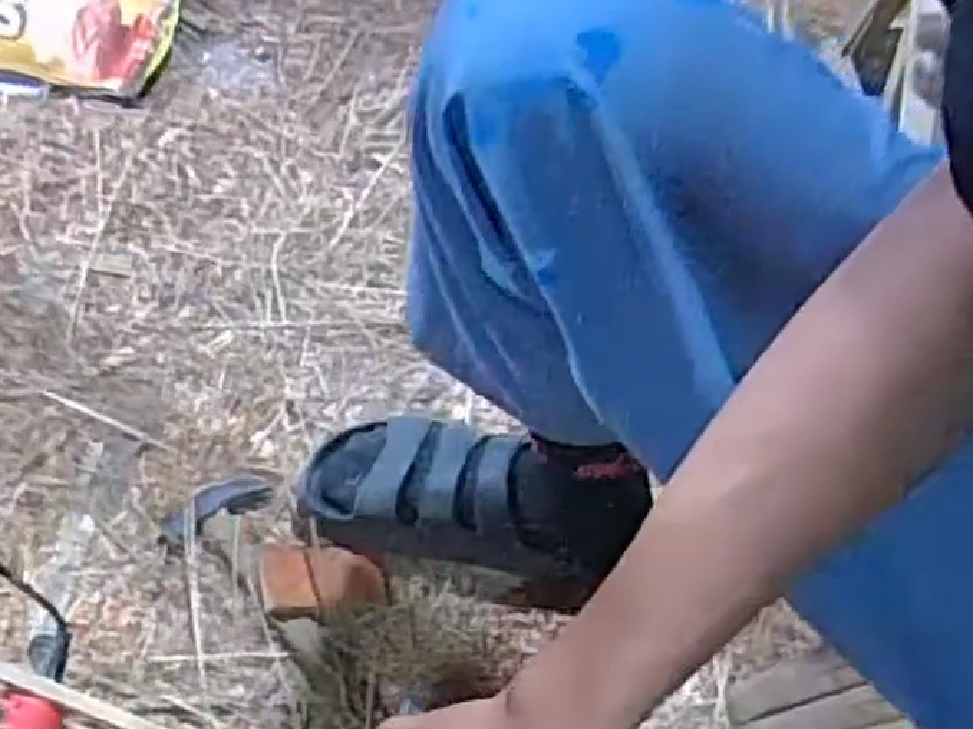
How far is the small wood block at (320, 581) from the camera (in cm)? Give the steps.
Edge pixels: (256, 581), (387, 583)
True size: about 10.0 cm
Apparent size = sqrt((387 - 256)^2 + (583 - 581)^2) = 131 px
Focal length: about 1060 px
Depth = focal length * true size / apparent size = 1060 * 10.0 / 131 = 80.9 cm
